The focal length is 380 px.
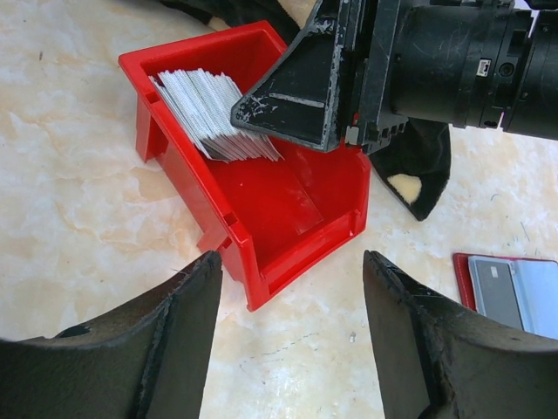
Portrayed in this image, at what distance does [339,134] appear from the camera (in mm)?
207

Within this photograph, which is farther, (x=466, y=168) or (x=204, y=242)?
(x=466, y=168)

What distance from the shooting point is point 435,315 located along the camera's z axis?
0.082 metres

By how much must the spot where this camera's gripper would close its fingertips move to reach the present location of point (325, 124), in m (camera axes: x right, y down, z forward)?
(0.020, -0.064, 0.047)

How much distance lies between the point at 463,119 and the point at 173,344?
0.559 ft

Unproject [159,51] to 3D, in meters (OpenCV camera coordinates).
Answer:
(-0.078, -0.102, 0.246)

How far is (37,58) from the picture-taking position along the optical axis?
29.3cm

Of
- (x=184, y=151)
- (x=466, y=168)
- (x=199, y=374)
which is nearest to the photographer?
(x=199, y=374)

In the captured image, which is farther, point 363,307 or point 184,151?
point 363,307

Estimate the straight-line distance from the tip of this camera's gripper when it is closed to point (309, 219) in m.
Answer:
0.181

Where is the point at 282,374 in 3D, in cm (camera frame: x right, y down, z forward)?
(0.2, 12.2, 27.7)

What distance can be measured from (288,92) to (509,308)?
0.320m

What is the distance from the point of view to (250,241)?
0.728 feet

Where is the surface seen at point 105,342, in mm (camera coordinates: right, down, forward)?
(-28, 22, 61)

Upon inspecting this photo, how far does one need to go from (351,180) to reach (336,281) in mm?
91

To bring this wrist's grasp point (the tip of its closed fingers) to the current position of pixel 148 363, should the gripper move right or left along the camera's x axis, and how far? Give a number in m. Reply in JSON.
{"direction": "left", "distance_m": 0.030}

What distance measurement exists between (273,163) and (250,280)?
5.03 inches

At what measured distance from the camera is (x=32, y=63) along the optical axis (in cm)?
29.1

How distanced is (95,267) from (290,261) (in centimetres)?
13.3

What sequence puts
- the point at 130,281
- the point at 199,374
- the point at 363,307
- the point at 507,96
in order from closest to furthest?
the point at 199,374
the point at 507,96
the point at 130,281
the point at 363,307

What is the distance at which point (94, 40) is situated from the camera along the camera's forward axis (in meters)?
0.316

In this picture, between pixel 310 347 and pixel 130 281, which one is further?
pixel 310 347

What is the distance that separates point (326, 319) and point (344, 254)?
60 mm

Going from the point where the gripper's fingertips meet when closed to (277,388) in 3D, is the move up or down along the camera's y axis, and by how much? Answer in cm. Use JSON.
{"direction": "down", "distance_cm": 11.0}

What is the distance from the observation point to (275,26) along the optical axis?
12.92 inches

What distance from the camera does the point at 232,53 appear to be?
0.917ft

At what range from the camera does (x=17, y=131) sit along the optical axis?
0.886 feet
